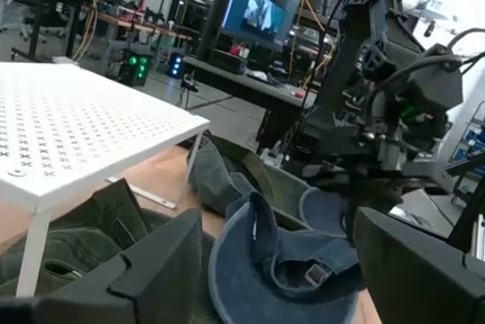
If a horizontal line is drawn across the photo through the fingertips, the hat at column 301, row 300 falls below it.
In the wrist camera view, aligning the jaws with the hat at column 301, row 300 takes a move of 0.049 meters to the right and 0.212 meters down.
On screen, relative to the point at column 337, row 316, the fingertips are higher.
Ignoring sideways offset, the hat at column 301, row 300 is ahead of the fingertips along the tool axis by 0.205 meters.
